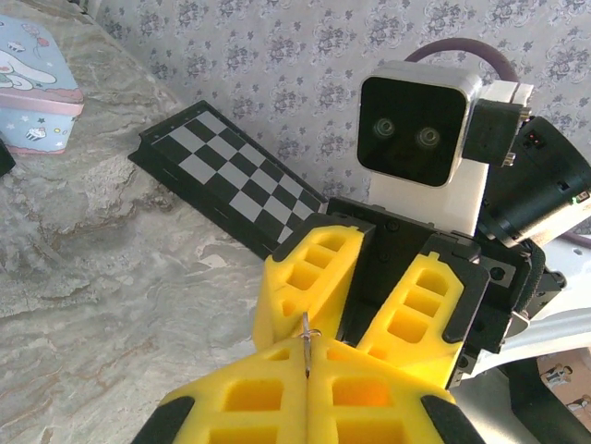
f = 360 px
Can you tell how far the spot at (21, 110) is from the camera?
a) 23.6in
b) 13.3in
b

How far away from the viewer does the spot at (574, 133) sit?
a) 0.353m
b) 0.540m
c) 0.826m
b

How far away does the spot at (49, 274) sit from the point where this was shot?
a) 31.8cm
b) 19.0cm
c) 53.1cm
a

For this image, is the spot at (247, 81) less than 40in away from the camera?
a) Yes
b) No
a

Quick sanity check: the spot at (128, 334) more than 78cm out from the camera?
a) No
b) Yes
a

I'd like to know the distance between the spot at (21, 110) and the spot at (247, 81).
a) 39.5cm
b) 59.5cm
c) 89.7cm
a

